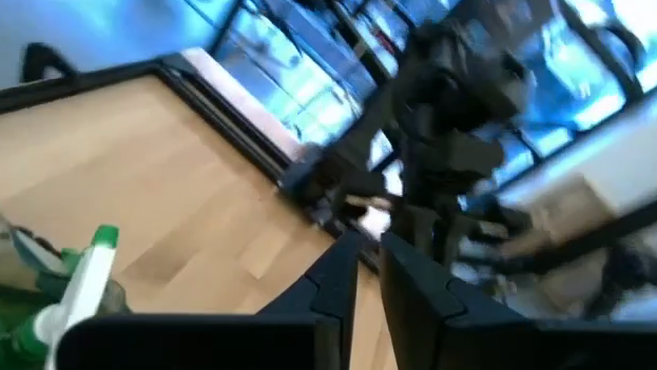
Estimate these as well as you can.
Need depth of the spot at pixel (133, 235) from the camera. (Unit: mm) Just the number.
441
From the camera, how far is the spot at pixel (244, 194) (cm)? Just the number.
60.3
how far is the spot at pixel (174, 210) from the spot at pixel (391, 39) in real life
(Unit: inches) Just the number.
38.8
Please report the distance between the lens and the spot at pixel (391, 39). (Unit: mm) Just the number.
1188
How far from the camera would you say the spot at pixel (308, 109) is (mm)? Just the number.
2786
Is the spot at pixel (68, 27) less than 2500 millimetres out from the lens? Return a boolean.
True
